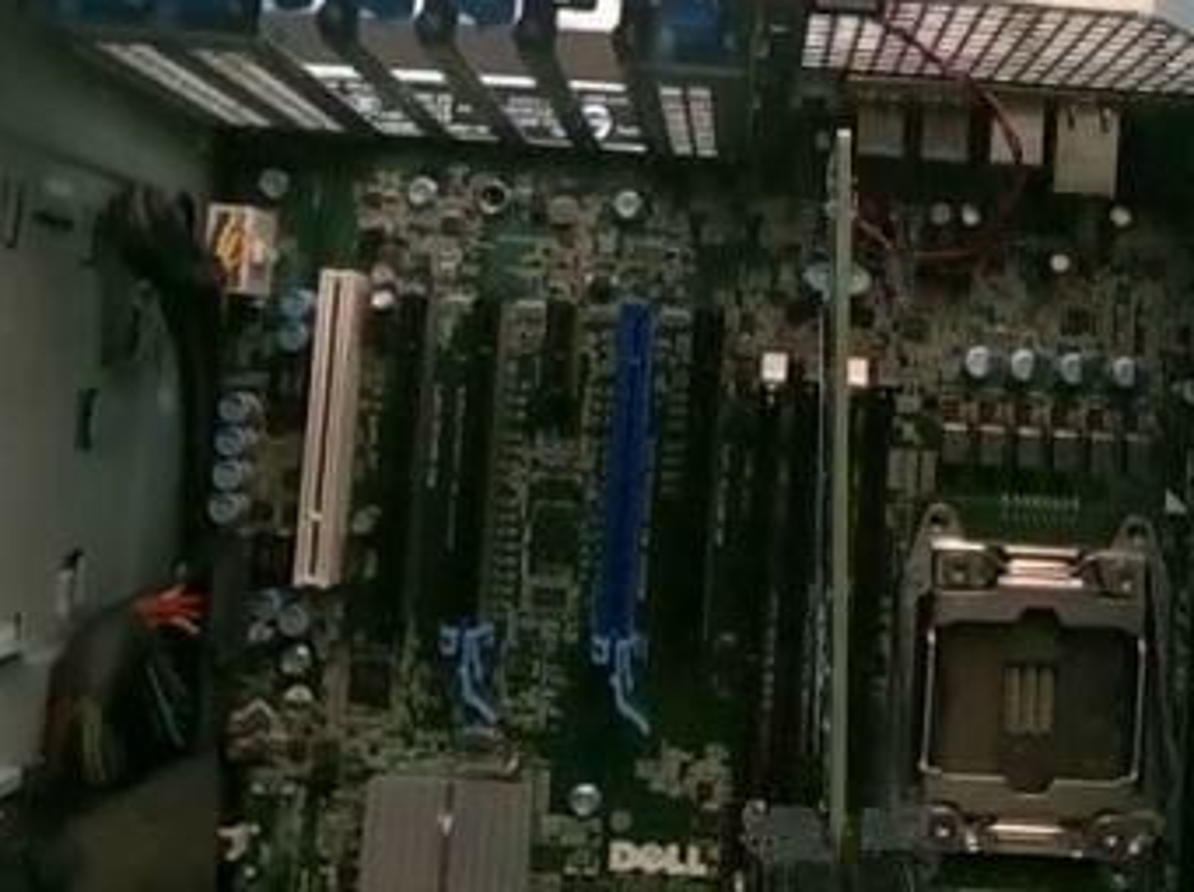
> To move the CPU socket farther from the middle of the picture, which way would it have to go, right or left?
Right
> Which side edge, left or right, would the CPU socket leave the frame through if it took the longest horizontal path out?
Left
